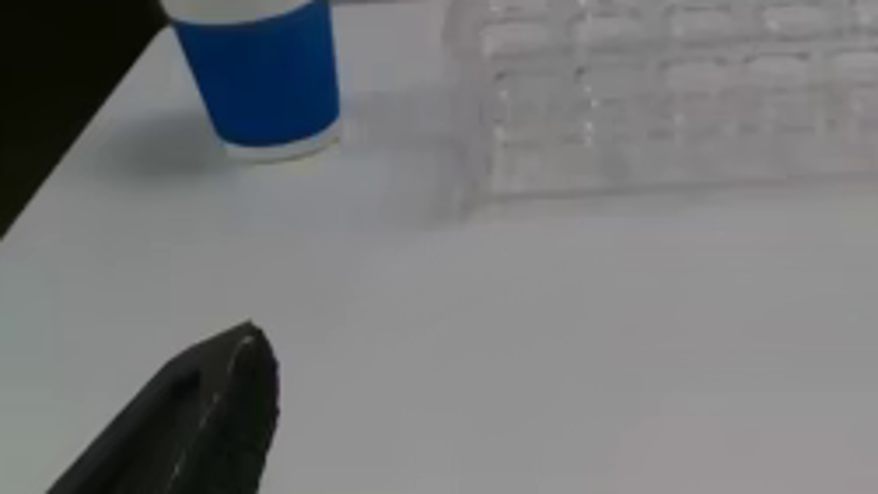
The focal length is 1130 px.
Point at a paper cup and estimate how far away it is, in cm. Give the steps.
Location: (250, 8)
Opposite edges: (180, 44), (330, 31)
Apparent span = sqrt((330 - 180)^2 + (44 - 31)^2) = 151 px
Actual span ≈ 6.4 cm
Depth = focal length * actual span / apparent span = 1130 * 6.4 / 151 = 47.9 cm
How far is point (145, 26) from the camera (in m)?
2.616
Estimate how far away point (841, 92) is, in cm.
45.3
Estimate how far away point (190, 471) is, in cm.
9.5
